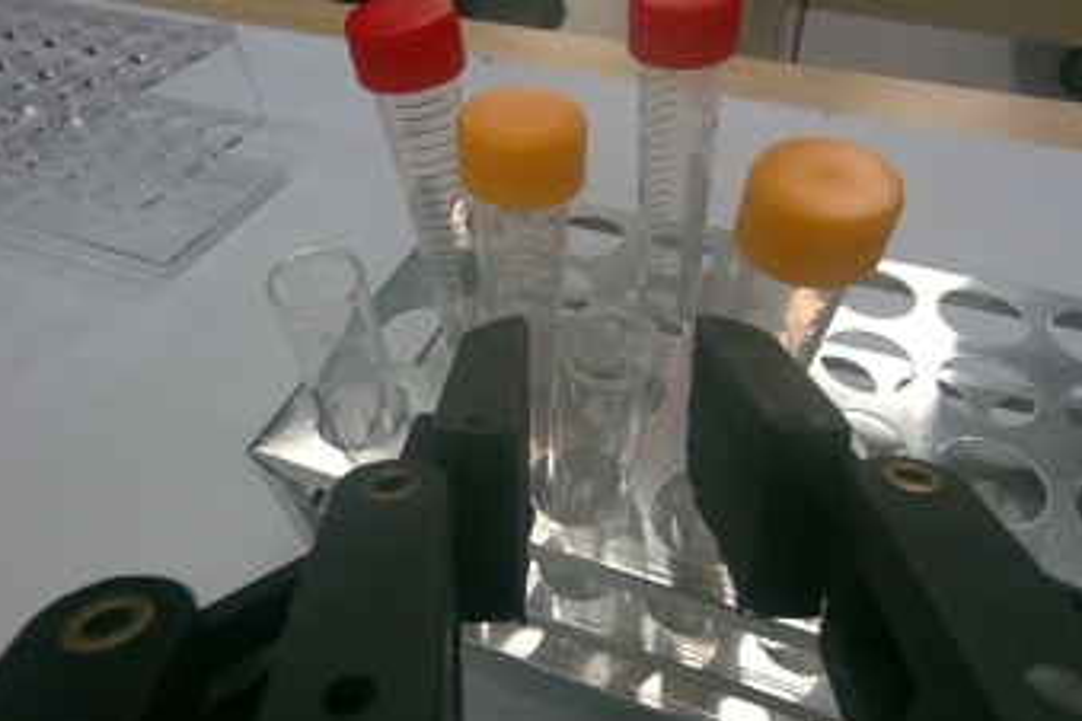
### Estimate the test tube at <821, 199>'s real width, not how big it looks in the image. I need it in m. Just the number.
0.02

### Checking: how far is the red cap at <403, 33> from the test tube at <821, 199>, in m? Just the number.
0.08

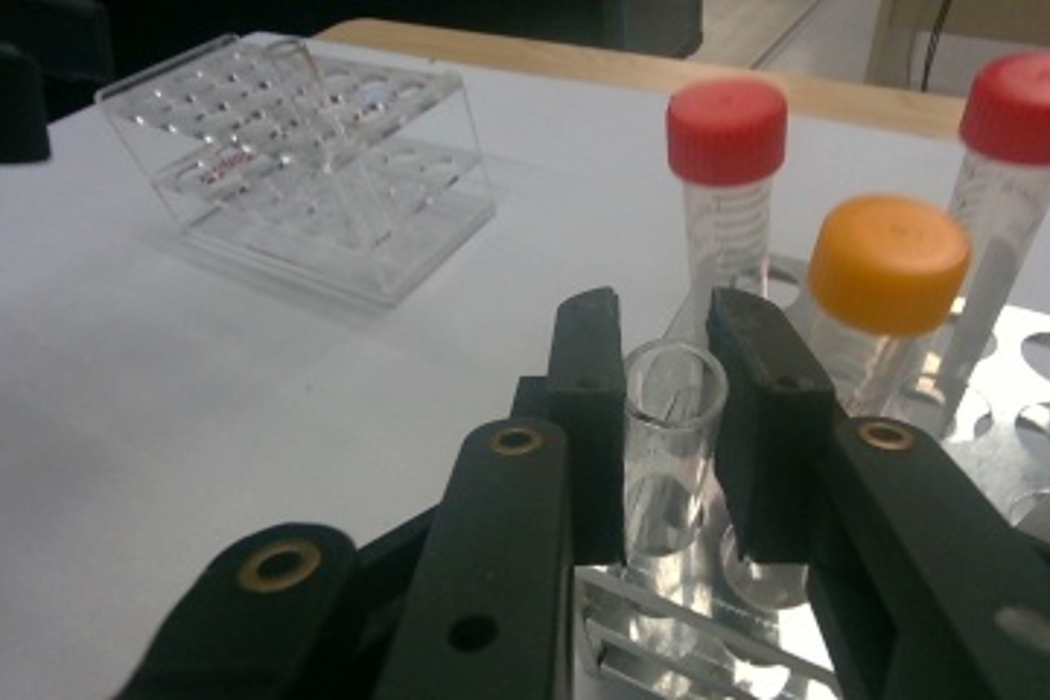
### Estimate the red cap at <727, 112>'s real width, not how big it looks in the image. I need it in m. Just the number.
0.02

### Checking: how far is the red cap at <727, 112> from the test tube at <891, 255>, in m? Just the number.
0.04

